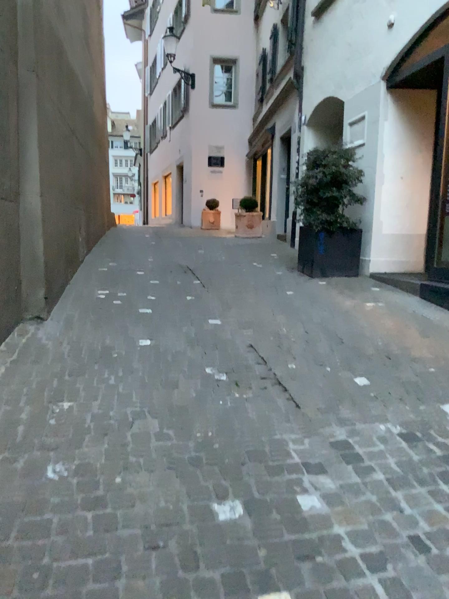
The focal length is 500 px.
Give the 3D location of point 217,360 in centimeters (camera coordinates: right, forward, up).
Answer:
(-4, 336, -46)

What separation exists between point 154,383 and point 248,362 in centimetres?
74

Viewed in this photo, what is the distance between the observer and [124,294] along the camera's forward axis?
487cm

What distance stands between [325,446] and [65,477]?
45.8 inches

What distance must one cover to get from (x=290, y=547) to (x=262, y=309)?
3082 millimetres

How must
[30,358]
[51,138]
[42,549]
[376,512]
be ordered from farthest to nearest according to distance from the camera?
[51,138], [30,358], [376,512], [42,549]

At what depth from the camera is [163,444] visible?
224 cm

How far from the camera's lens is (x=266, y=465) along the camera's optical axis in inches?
84.6

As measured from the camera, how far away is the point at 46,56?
4.04 metres

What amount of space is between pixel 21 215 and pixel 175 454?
7.53 ft

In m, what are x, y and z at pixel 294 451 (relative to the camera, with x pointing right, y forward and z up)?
(0.33, 2.28, -0.73)

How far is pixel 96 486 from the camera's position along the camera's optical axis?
1.90 metres

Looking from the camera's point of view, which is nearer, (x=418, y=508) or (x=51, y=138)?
(x=418, y=508)

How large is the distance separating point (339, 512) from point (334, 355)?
170 centimetres

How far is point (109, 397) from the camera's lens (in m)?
2.65

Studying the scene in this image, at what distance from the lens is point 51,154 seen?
425 cm

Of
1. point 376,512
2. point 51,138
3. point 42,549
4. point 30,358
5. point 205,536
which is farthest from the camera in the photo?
point 51,138

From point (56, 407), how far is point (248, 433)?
0.97 metres

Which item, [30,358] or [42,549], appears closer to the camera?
[42,549]

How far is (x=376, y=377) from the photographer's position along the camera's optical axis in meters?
3.13

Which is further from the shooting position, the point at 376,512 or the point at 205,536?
the point at 376,512

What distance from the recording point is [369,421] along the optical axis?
2.58m

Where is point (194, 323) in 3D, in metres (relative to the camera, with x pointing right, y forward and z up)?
(-0.25, 4.14, -0.25)
